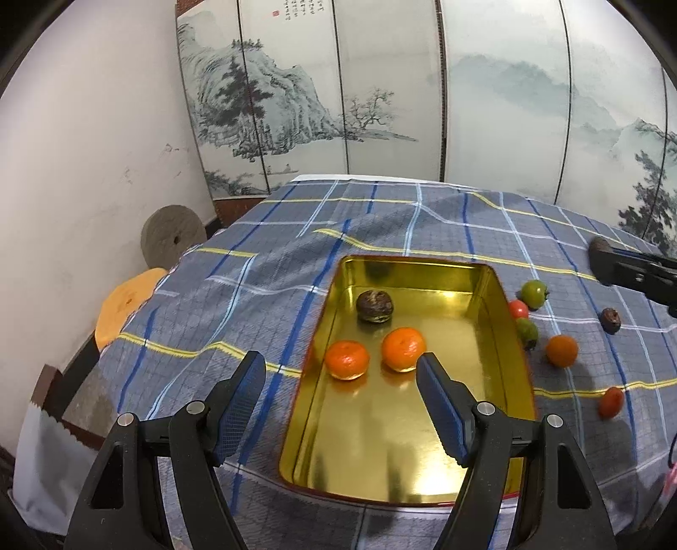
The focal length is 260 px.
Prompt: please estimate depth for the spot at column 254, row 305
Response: 28.7cm

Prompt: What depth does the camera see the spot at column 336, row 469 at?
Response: 16.4cm

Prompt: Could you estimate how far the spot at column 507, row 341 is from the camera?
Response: 20.2cm

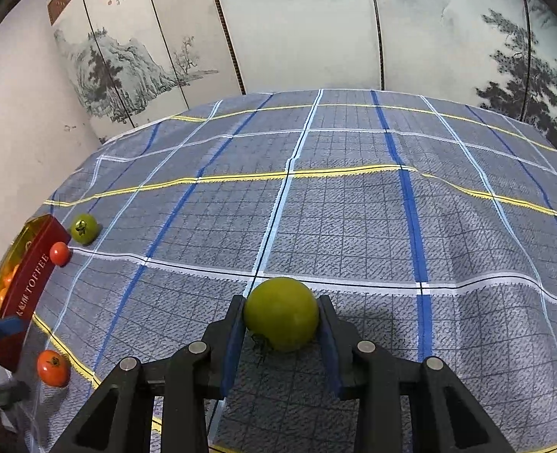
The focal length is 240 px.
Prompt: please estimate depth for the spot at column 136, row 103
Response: 111.1cm

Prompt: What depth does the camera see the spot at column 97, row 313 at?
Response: 14.7cm

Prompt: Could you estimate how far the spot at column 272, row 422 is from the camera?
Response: 8.5cm

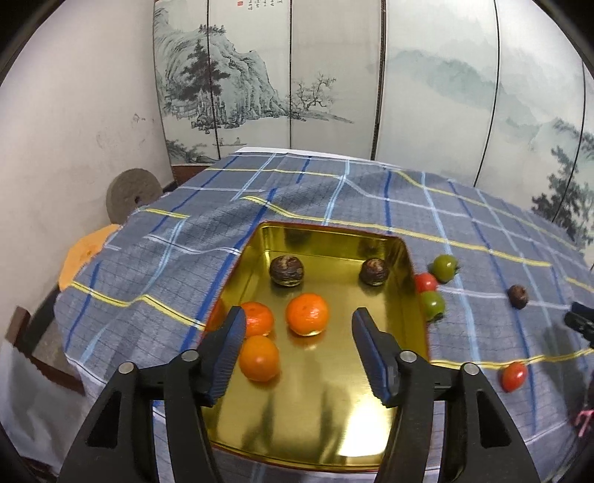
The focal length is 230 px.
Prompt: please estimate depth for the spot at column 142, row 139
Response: 120.4cm

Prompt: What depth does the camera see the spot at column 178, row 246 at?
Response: 29.2cm

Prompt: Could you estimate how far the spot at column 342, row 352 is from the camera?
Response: 19.8cm

